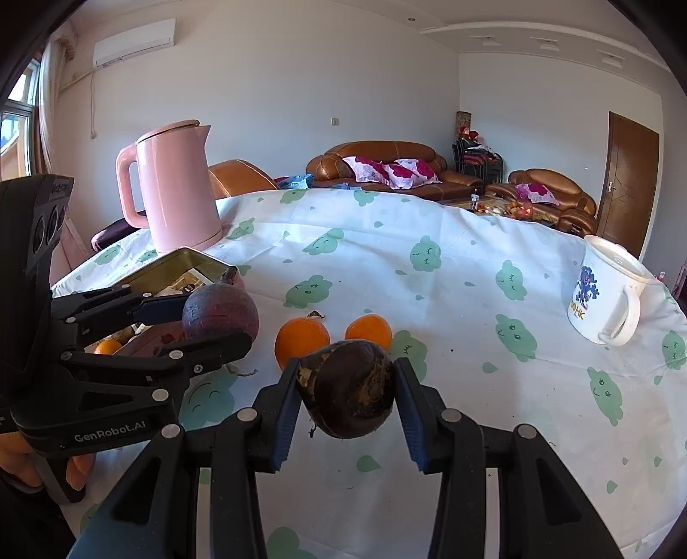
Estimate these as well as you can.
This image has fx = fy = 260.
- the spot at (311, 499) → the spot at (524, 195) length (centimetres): 344.6
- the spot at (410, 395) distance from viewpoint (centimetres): 8.8
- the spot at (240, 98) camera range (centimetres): 180.3
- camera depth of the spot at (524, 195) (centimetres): 246.1
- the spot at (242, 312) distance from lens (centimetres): 14.4
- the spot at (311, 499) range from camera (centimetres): 11.2
